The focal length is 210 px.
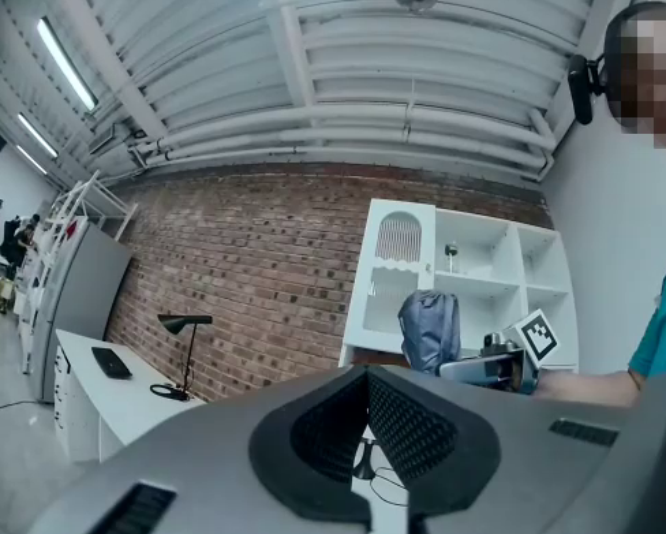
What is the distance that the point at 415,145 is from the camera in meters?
1.246

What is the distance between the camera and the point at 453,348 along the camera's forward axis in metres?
0.222

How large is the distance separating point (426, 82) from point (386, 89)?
0.954 ft

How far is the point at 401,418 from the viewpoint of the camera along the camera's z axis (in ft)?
0.237

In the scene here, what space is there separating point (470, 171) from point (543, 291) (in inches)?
41.33

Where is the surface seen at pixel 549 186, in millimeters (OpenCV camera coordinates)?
(1629, -641, 1013)

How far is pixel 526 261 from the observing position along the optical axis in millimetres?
879

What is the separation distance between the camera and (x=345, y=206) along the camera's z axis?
4.380ft

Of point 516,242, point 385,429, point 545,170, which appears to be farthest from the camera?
point 545,170

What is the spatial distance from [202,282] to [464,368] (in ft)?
5.032

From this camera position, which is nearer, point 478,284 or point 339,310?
point 478,284

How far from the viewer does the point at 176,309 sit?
1288mm

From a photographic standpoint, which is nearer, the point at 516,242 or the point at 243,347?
the point at 516,242

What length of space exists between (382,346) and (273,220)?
43.65 inches

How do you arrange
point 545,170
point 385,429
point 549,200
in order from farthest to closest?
point 549,200
point 545,170
point 385,429

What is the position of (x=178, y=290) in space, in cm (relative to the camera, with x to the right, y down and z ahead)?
(-112.3, 16.3, 134.8)

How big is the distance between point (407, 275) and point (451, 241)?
0.424 meters

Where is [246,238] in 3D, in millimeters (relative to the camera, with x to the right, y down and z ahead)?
(-596, -195, 1389)

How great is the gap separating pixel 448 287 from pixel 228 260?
1.325 m

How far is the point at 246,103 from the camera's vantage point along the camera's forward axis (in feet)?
5.013

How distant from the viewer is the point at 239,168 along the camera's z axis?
1.762m

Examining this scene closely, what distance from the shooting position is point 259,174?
1.658 meters

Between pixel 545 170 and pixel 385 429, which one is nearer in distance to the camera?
pixel 385 429
